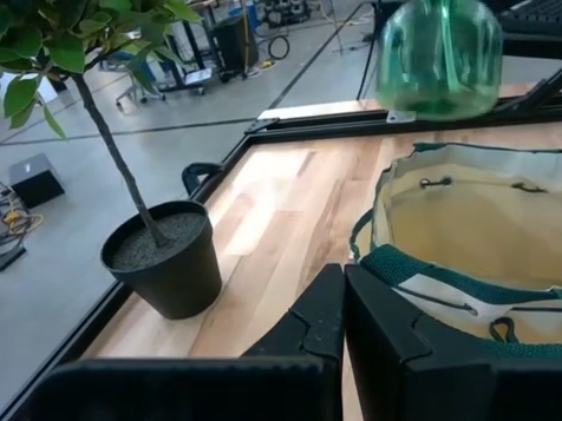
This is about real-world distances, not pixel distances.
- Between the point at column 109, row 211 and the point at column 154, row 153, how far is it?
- 759mm.
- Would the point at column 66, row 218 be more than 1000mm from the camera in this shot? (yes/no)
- Yes.
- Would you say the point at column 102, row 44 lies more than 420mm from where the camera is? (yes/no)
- No.
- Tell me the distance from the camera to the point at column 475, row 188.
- 310mm.
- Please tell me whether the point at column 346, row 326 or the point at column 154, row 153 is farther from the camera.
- The point at column 154, row 153.
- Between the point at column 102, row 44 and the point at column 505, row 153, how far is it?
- 326mm.
